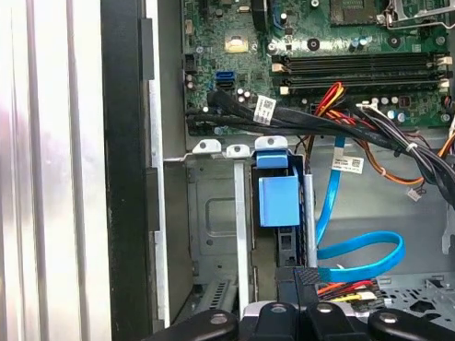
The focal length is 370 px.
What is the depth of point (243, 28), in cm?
33.8
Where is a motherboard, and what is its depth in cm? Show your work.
Pixel: (298, 5)
Edges: (184, 23), (442, 23)
Size in pixels = 442 − 184 = 258 px
Physical size ≈ 23.1 cm
Depth = focal length × physical size / size in pixels = 370 × 23.1 / 258 = 33.1 cm
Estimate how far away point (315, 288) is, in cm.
14.1
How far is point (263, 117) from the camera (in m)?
0.27
